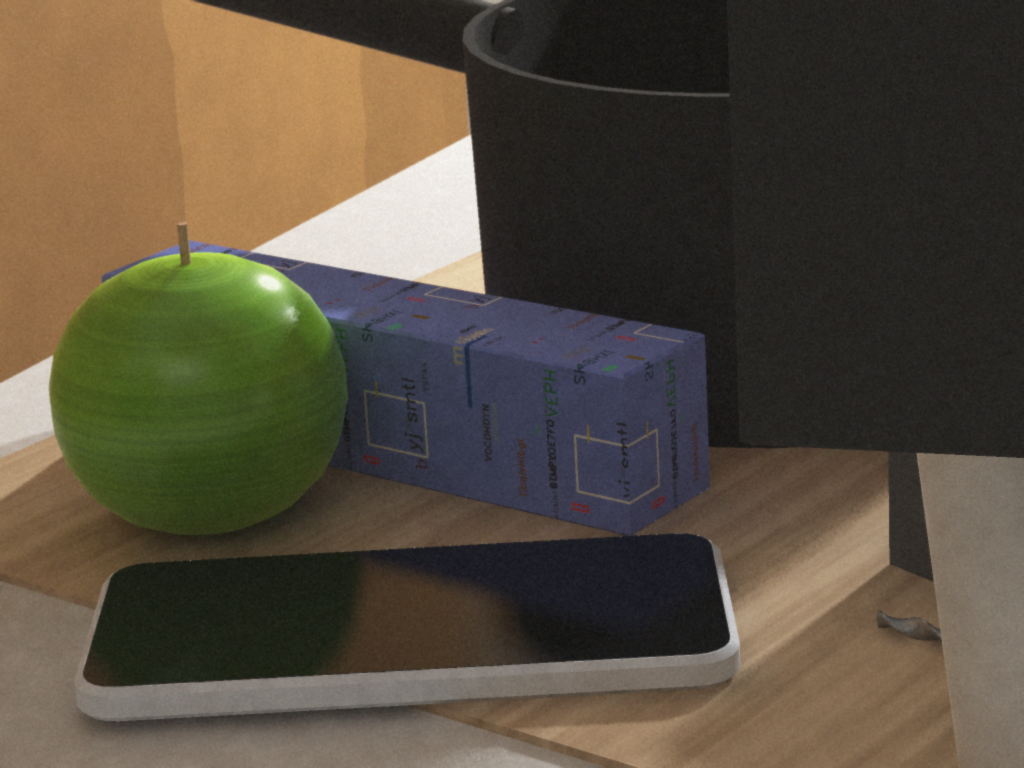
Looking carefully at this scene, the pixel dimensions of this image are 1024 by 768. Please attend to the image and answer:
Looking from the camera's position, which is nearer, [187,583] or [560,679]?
[560,679]

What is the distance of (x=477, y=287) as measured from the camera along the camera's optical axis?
0.879 metres

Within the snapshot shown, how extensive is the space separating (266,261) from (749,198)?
0.336 m

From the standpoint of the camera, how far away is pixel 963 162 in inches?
17.47

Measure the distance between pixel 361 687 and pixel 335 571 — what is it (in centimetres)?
5.7

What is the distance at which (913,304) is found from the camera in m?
0.454

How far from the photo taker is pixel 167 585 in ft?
2.151

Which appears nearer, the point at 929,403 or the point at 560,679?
the point at 929,403

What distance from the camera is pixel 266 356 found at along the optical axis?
67.3 centimetres

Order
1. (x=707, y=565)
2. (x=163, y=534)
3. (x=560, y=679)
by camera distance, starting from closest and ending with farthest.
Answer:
(x=560, y=679)
(x=707, y=565)
(x=163, y=534)

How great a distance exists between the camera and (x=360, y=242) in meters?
0.938

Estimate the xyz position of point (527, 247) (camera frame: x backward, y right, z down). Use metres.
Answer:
(-0.757, 0.004, -0.036)

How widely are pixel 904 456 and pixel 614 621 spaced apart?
81 mm

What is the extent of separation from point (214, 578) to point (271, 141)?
65.8 centimetres

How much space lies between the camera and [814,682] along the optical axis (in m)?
0.609

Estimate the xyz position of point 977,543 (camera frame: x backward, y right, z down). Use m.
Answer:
(-0.518, 0.085, 0.029)

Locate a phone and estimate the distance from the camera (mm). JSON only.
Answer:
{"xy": [409, 627], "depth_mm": 627}

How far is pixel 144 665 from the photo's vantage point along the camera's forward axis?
616 mm
